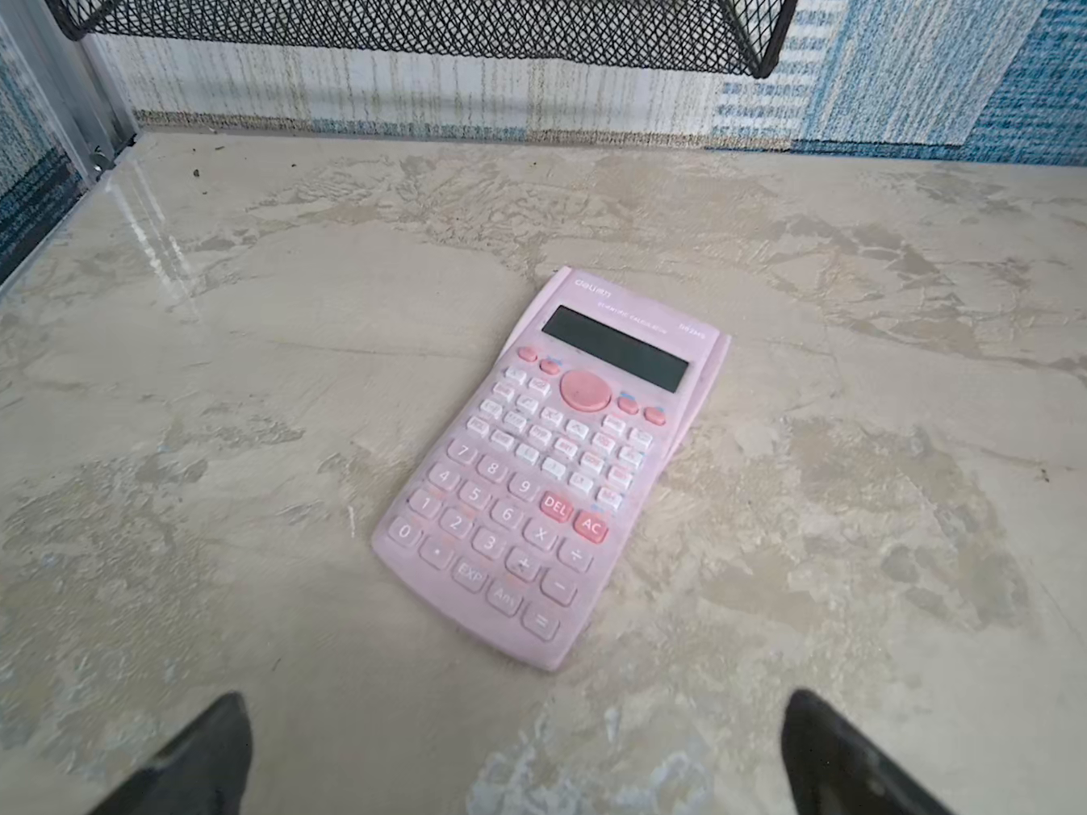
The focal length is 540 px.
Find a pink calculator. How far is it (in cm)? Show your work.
Position in the image: (504, 532)
Opposite edges: (460, 410), (642, 507)
Size in the image = √((642 − 460)² + (507 − 410)²) = 206 px
Actual size ≈ 7.5 cm
Depth = focal length × actual size / size in the image = 540 × 7.5 / 206 = 19.7 cm
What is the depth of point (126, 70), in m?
0.35
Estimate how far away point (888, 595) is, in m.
0.18
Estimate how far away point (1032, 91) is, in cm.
37.5
